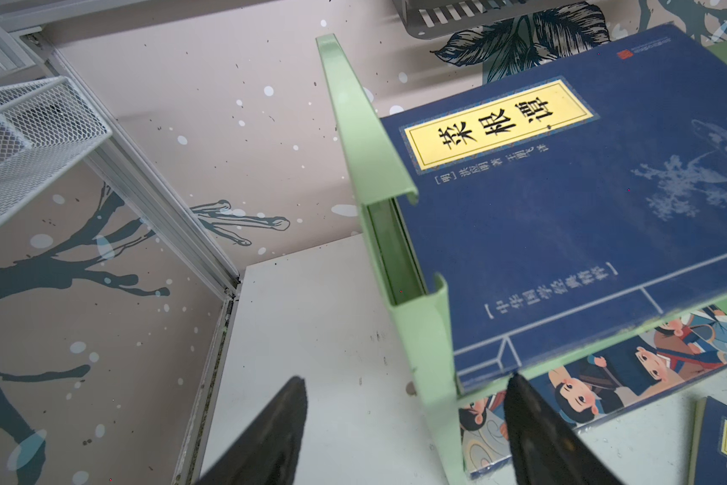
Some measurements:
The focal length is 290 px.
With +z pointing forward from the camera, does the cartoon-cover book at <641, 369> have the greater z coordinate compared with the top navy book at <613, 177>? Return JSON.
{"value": "yes"}

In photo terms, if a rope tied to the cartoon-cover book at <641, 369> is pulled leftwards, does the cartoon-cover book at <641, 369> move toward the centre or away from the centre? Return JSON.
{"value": "toward the centre"}

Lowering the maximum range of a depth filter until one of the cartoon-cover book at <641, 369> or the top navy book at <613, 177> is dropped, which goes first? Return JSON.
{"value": "the cartoon-cover book"}

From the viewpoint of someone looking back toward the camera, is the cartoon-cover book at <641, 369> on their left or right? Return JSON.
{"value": "left"}

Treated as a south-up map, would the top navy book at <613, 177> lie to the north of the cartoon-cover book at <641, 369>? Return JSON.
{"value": "no"}

